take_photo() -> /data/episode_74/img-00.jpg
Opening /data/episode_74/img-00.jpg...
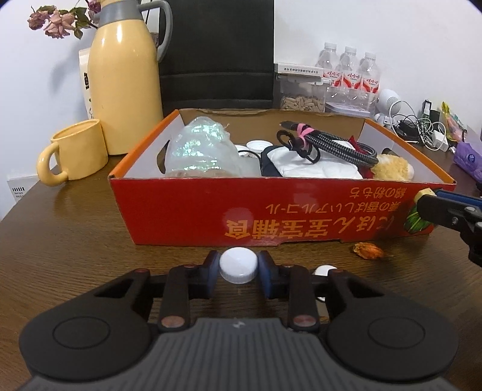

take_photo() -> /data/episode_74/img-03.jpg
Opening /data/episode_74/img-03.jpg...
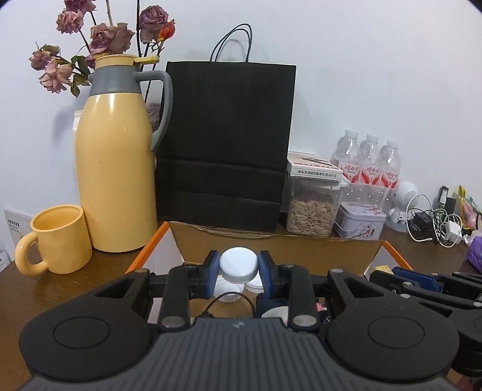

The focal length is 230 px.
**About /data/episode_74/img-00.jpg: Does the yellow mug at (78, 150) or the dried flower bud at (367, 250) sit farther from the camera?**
yellow mug

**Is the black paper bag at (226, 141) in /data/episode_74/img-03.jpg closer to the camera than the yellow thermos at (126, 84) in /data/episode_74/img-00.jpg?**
No.

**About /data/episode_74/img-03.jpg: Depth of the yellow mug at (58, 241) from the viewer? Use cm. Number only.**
23.3

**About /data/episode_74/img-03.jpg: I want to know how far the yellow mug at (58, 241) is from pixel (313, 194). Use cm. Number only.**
43.9

